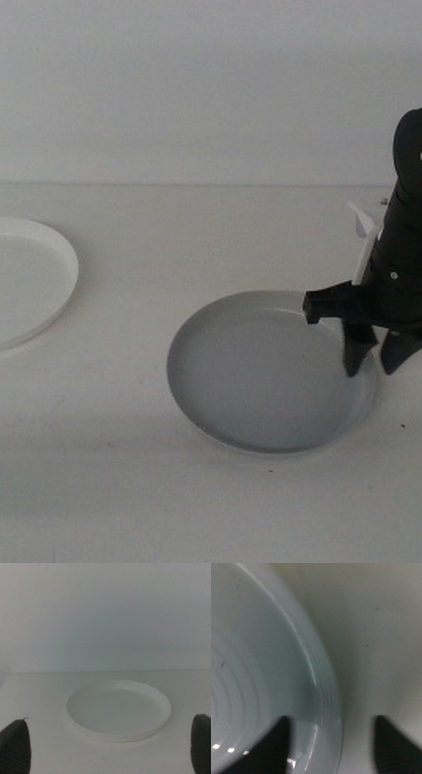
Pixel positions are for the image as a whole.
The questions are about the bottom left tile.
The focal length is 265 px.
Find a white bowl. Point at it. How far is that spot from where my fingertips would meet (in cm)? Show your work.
Where the fingertips would meet: pixel (113, 733), depth ≈ 11.9 cm
White bowl: pixel (118, 709), depth ≈ 48.1 cm
Forward = object depth - fingertip depth = 48.1 - 11.9 = 36.2 cm
Right of the fingertips ≈ 2.1 cm
Down from the fingertips ≈ 4.3 cm
Total distance = √(forward² + right² + down²) = √(36.2² + 2.1² + 4.3²) = 36.5 cm
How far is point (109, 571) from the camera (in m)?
0.556
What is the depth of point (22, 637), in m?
0.606
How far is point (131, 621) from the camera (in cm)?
59.9
